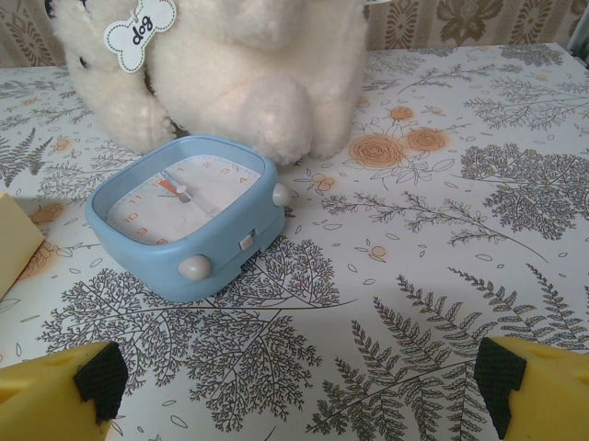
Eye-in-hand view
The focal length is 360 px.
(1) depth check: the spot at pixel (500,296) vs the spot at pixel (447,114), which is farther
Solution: Looks like the spot at pixel (447,114).
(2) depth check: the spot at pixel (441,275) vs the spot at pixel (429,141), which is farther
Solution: Looks like the spot at pixel (429,141).
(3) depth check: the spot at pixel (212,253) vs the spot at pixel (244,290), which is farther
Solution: Looks like the spot at pixel (244,290).
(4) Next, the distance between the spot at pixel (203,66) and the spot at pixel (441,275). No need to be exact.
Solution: It comes to 181 millimetres.
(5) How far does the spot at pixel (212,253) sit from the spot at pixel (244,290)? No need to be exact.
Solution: They're about 41 millimetres apart.
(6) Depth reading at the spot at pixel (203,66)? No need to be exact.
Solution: Looks like 212 millimetres.
